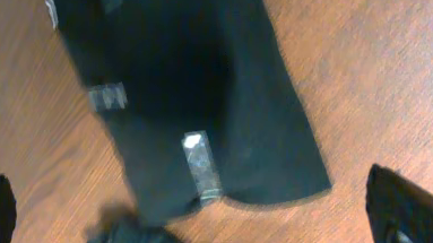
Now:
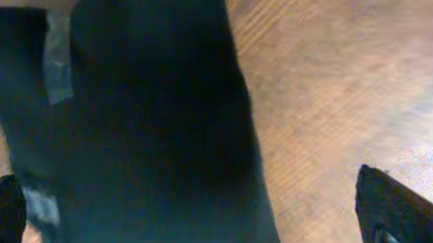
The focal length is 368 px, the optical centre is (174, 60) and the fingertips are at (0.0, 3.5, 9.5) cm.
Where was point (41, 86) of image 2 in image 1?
[98, 6]
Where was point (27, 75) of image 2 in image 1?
[85, 0]
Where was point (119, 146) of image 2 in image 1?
[166, 34]
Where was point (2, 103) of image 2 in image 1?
[67, 25]
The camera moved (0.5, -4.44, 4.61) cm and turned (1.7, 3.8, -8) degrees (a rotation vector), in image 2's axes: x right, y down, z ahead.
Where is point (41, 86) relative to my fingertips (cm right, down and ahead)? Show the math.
Same point in image 1: (98, 6)
Lens distortion: small
Corrected for the turn = (98, 6) rotated by (-1.7, -3.8, 8) degrees = (80, 4)
Disparity in y = 4 - 86 = -82 px
Pixels from centre = 4 - 60 = -56 px
Depth = (focal length · move down - pixels from centre · move ahead) / disparity = (368 · (-4.44) - (-56) · 4.61) / (-82) = (-1633.92 - (-258.16)) / (-82) = -1375.76 / (-82) = 16.8 cm
Right of the camera = (x - centre x) · depth / focal length = (41 - 174) · 16.8 / 368 = -6.1 cm
Down from the camera = (y - centre y) · depth / focal length = (86 - 60) · 16.8 / 368 = 1.2 cm
Offset = (right, down, depth) - fingertips = (-6.1, 1.2, 16.8) - (0.0, 3.5, 9.5) = (-6.1, -2.3, 7.3) cm
Would the fingertips close on that exact spot? no
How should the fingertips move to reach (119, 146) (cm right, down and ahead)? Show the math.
Same point in image 1: (166, 34)
Lens distortion: small
Corrected for the turn = (166, 34) rotated by (-1.7, -3.8, 8) degrees = (145, 42)
Disparity in y = 42 - 146 = -104 px
Pixels from centre = 42 - 60 = -18 px
Depth = (focal length · move down - pixels from centre · move ahead) / disparity = (368 · (-4.44) - (-18) · 4.61) / (-104) = (-1633.92 - (-82.98)) / (-104) = -1550.94 / (-104) = 14.9 cm
Right of the camera = (x - centre x) · depth / focal length = (119 - 174) · 14.9 / 368 = -2.2 cm
Down from the camera = (y - centre y) · depth / focal length = (146 - 60) · 14.9 / 368 = 3.5 cm
Offset = (right, down, depth) - fingertips = (-2.2, 3.5, 14.9) - (0.0, 3.5, 9.5) = (-2.2, 0.0, 5.4) cm
Would the fingertips close on that exact spot? no
